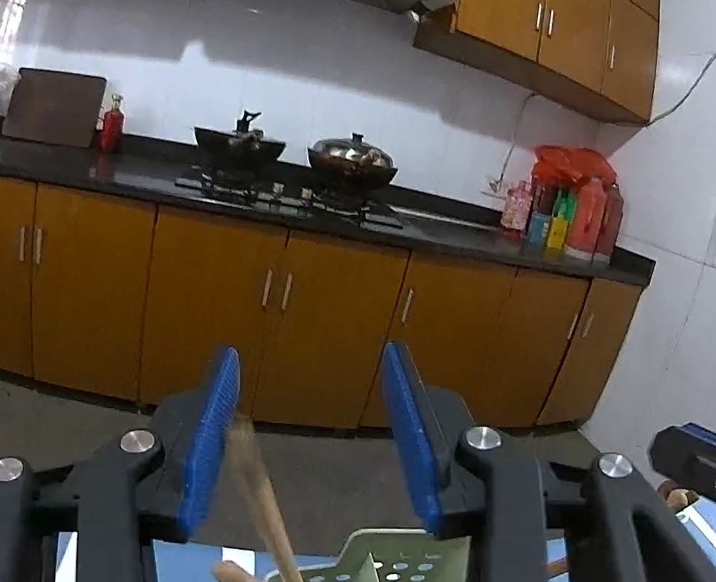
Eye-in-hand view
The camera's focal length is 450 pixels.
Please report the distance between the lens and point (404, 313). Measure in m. 1.45
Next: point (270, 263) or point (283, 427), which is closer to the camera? point (270, 263)
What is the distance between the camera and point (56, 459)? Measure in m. 1.01
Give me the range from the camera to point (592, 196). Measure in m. 1.72
